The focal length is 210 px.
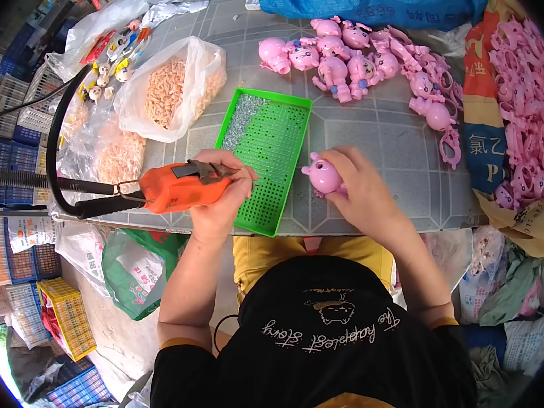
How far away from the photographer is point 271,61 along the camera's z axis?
0.34 metres

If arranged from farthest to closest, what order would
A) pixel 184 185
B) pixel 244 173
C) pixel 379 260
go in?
pixel 379 260 → pixel 244 173 → pixel 184 185

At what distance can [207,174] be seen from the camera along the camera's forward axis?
163 millimetres

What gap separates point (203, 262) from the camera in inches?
10.42

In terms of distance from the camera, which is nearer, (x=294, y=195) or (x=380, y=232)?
(x=380, y=232)

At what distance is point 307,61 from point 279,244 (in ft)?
1.43

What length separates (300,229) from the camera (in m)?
0.36

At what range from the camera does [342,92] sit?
327 millimetres

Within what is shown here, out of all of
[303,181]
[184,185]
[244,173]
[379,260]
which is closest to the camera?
[184,185]

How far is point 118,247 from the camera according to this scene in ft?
2.01

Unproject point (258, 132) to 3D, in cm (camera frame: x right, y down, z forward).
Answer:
(-2.4, -13.1, 36.4)

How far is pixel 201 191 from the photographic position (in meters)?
0.17

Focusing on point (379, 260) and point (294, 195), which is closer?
point (294, 195)

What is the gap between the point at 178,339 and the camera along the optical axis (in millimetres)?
241

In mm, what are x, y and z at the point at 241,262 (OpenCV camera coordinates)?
(-76, 148, 509)

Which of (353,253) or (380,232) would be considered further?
(353,253)

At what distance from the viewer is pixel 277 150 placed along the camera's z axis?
358mm

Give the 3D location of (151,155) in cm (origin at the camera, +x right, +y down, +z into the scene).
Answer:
(-27.4, -10.9, 40.9)

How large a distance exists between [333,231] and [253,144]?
20.9 centimetres

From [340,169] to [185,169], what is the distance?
195 mm

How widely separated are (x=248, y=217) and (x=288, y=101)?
228 millimetres

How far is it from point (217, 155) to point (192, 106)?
21.8 centimetres

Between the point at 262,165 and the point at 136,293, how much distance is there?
2.368ft
